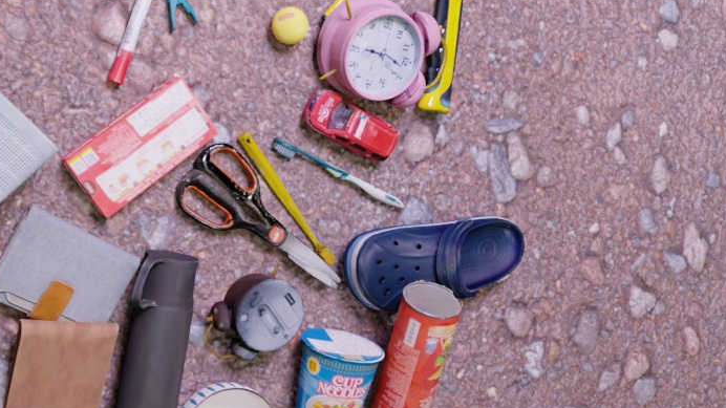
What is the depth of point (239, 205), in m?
1.071
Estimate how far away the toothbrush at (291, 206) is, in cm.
109.7
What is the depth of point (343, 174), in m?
1.114
